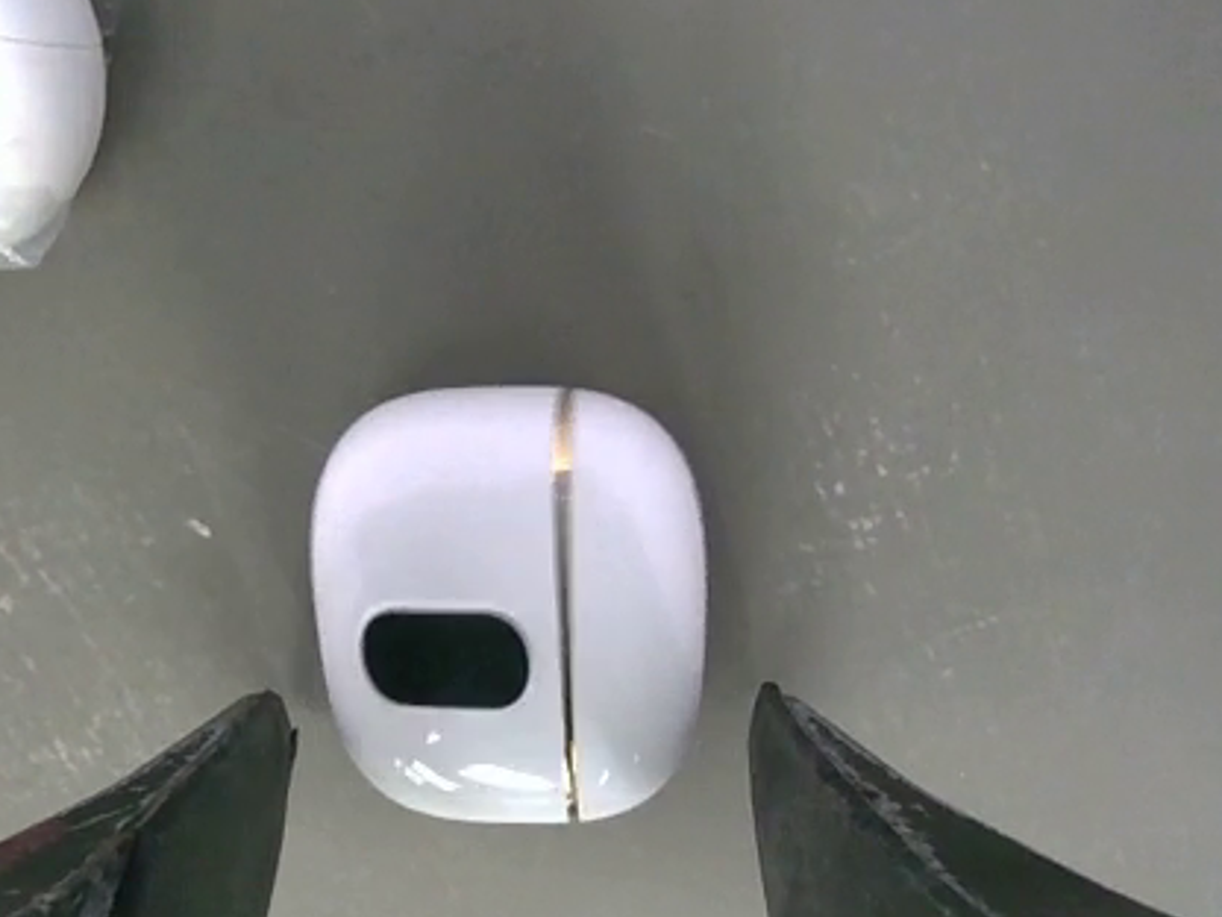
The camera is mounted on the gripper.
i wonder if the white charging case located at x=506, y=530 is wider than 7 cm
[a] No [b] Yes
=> a
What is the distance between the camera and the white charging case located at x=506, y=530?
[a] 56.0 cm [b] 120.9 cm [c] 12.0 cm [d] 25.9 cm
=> c
